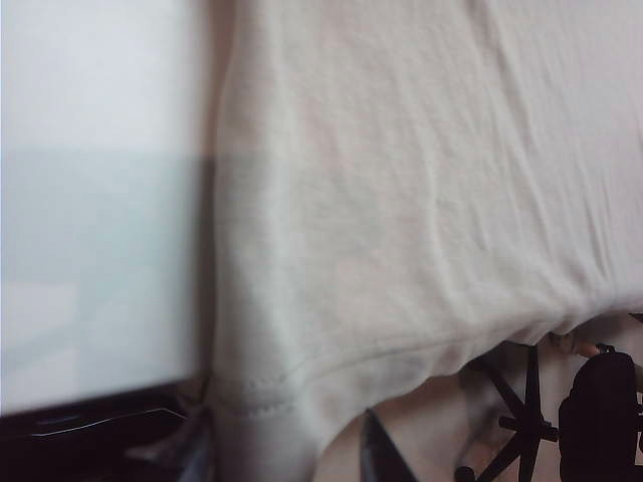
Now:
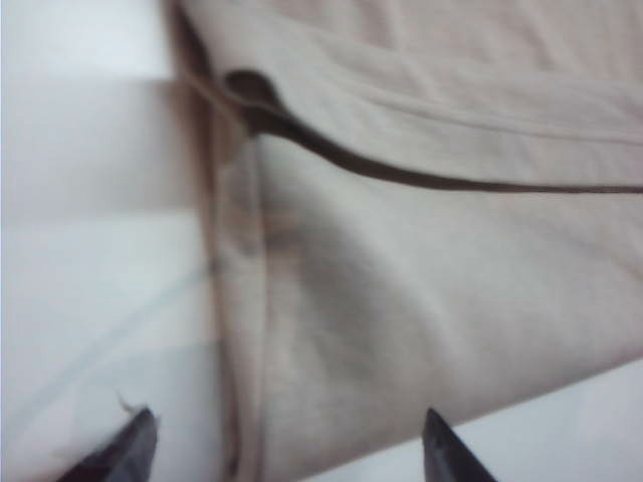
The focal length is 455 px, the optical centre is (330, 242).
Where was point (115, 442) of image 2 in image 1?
on the gripper
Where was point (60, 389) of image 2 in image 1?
out of view
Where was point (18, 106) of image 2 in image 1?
out of view
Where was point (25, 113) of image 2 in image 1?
out of view
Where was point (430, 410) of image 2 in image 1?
on the gripper
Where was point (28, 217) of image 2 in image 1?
out of view
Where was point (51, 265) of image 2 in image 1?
out of view
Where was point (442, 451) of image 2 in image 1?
on the gripper
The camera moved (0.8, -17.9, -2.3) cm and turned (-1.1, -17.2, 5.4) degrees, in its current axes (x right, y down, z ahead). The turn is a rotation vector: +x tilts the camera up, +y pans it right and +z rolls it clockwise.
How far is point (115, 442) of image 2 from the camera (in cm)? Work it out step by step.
In image 1: it moves with the camera, so can't triangulate
Depth by eye ≈ 8.3 cm
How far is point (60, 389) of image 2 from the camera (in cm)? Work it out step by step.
In image 1: out of view, so can't triangulate
Depth by eye ≈ 11.0 cm
